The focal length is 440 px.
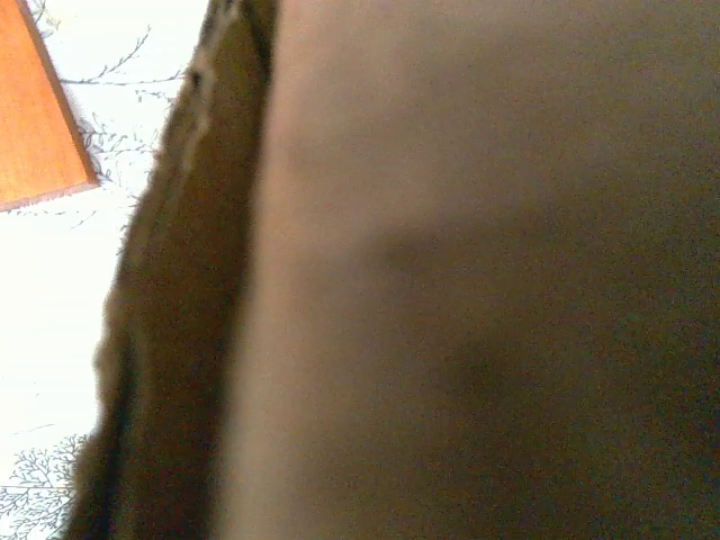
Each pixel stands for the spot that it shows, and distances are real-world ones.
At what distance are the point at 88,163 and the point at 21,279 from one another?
49 mm

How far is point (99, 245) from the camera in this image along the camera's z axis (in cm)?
16.3

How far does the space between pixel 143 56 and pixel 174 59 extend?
11 millimetres

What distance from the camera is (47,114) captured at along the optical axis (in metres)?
0.139

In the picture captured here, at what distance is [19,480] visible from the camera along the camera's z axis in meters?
0.162

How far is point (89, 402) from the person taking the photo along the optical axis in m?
0.167

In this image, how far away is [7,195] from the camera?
13.8cm

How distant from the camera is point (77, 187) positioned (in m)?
0.147

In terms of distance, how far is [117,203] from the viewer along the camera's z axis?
16.4cm

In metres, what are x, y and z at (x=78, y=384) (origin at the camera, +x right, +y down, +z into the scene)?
(-0.109, 0.043, 0.165)

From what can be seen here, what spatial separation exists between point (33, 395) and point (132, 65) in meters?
0.128

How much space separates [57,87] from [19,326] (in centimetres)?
8.6

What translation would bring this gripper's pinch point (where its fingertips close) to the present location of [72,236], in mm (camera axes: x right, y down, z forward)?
(-109, -47, 66)

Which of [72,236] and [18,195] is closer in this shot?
[18,195]

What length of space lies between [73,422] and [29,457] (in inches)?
0.72

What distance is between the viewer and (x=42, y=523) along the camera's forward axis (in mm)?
166

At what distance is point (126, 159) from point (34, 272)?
0.173 ft

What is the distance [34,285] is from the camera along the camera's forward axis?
15.8 cm

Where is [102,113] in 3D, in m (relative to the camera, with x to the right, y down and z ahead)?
(-0.096, -0.058, 0.160)

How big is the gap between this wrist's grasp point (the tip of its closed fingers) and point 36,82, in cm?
14.8

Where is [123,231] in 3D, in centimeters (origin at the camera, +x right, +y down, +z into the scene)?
(-9.1, -1.5, 16.5)

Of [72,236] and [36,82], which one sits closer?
[36,82]
